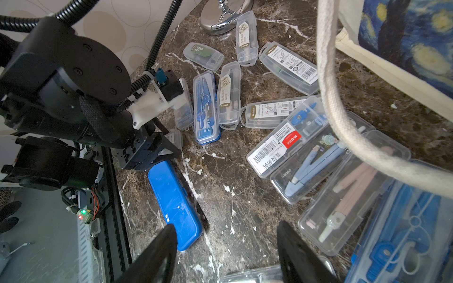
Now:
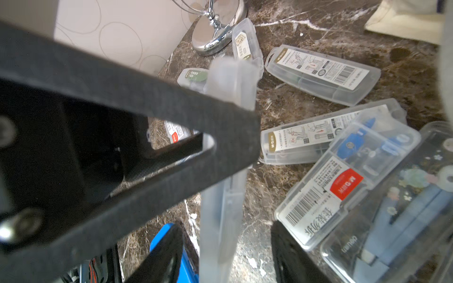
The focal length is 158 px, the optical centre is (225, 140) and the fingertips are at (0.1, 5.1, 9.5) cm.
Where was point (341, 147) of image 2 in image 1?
[293, 118]
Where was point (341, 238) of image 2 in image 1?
[283, 170]
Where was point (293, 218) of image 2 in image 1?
[257, 158]
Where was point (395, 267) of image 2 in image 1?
[306, 185]
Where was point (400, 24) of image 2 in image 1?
[350, 47]
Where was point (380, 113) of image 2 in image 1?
[321, 101]
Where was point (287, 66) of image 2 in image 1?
[274, 59]
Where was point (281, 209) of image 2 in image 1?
[251, 153]
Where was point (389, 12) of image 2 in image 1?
[346, 36]
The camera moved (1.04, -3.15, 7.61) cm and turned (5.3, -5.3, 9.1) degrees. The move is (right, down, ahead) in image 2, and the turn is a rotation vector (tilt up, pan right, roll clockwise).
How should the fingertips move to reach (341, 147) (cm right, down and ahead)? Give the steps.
Same point in image 1: (293, 118)
Lens distortion: small
Corrected for the turn = (293, 118) rotated by (-5.3, 5.3, -9.1) degrees = (307, 120)
Disparity in x = 307 − 341 = -34 px
Pixels from centre = 307 − 225 = 82 px
Depth = (focal length × move right − pixels from centre × move ahead) ÷ disparity = (158 × 1.04 − 82 × 7.61) ÷ (-34) = (164.32 − 624.02) ÷ (-34) = -459.7 ÷ (-34) = 13.5 cm
Right of the camera = (x − centre x) × depth ÷ focal length = (341 − 225) × 13.5 ÷ 158 = 9.9 cm
Down from the camera = (y − centre y) × depth ÷ focal length = (147 − 140) × 13.5 ÷ 158 = 0.6 cm
From the fingertips = (right, down, depth) − fingertips = (9.9, 0.6, 13.5) − (0.1, 5.1, 9.5) = (9.8, -4.5, 4.0) cm
Between the fingers? no
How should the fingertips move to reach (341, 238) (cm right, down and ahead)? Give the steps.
Same point in image 1: (283, 170)
Lens distortion: small
Corrected for the turn = (283, 170) rotated by (-5.3, 5.3, -9.1) degrees = (307, 176)
Disparity in y = 176 − 238 = -62 px
Pixels from centre = 176 − 140 = 36 px
Depth = (focal length × move down − pixels from centre × move ahead) ÷ disparity = (158 × (-3.15) − 36 × 7.61) ÷ (-62) = (-497.7 − 273.96) ÷ (-62) = -771.66 ÷ (-62) = 12.4 cm
Right of the camera ≈ 9.1 cm
Down from the camera ≈ 7.1 cm
From the fingertips = (right, down, depth) − fingertips = (9.1, 7.1, 12.4) − (0.1, 5.1, 9.5) = (9.0, 2.0, 2.9) cm
Between the fingers? no
